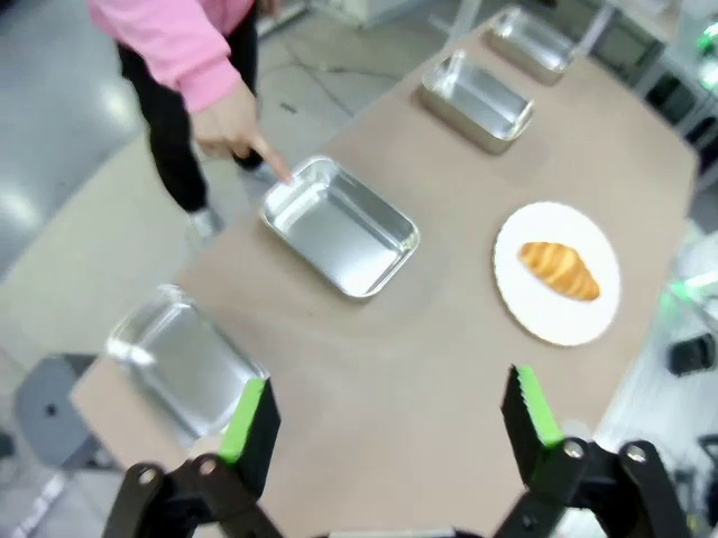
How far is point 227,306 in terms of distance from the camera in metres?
0.510

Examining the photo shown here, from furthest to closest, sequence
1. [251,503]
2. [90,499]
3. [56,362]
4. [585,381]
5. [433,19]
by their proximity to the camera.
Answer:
[433,19] → [90,499] → [56,362] → [585,381] → [251,503]

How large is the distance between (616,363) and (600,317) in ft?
0.263

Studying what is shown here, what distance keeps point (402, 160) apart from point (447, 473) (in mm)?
453

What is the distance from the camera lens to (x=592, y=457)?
0.280 ft

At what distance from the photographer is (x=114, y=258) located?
56.55 inches

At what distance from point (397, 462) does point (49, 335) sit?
1551 millimetres

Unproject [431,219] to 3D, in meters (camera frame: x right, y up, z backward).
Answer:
(0.105, 0.081, -0.580)

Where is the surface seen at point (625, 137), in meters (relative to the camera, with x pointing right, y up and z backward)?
(0.561, 0.290, -0.695)

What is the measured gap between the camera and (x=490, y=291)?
551mm

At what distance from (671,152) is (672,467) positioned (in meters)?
0.708

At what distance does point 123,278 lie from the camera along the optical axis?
55.71 inches

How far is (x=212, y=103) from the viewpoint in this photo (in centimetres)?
45.2

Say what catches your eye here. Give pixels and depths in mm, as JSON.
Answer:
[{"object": "container", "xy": [340, 224], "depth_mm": 561}]

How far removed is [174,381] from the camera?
0.468m

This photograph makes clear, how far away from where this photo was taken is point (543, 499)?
0.071 metres

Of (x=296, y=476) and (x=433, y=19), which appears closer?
(x=296, y=476)

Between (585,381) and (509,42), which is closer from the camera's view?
(585,381)
